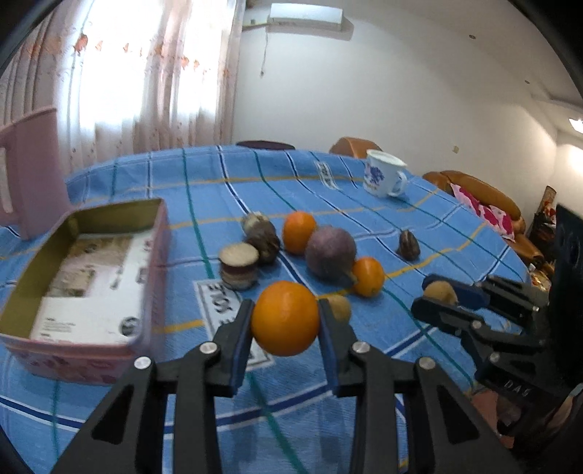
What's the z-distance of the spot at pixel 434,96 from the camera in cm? 175.4 cm
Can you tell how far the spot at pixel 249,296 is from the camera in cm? 18.7 cm
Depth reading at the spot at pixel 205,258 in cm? 22.0 cm
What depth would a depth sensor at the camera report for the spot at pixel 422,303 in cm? 12.3 cm
